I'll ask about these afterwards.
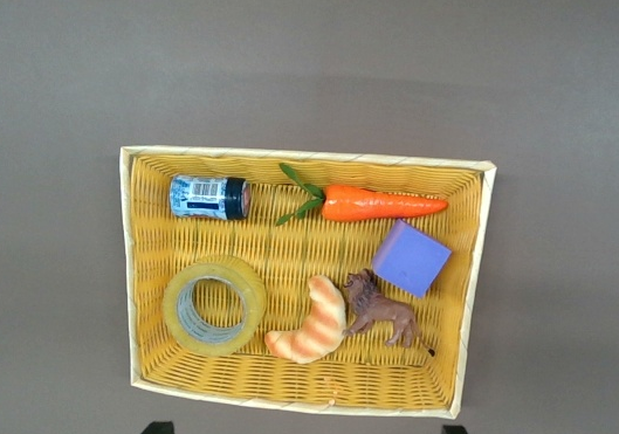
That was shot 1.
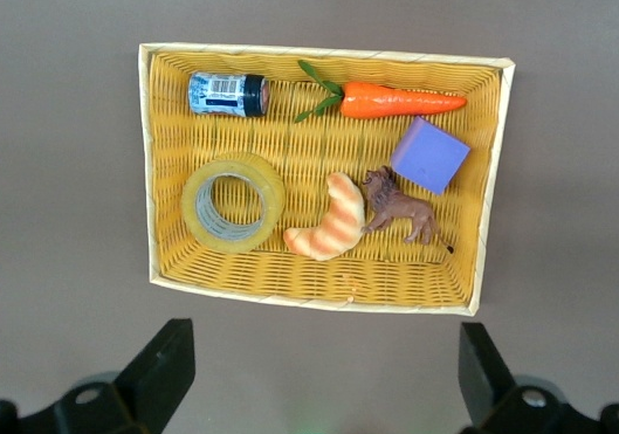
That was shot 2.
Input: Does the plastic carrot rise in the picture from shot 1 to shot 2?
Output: yes
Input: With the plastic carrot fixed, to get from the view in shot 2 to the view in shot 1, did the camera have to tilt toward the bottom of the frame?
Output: no
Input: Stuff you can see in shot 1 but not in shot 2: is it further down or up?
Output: up
